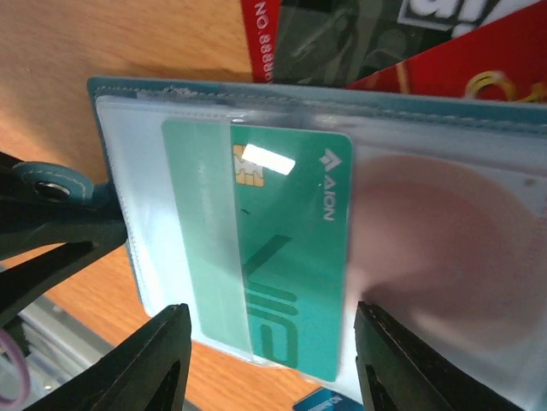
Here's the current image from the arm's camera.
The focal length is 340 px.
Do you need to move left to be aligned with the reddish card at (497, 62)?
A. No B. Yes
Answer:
A
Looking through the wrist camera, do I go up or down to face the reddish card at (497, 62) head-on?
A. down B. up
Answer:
B
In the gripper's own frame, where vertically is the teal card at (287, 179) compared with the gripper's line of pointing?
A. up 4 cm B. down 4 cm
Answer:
A
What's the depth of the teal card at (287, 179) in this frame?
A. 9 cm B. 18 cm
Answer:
A
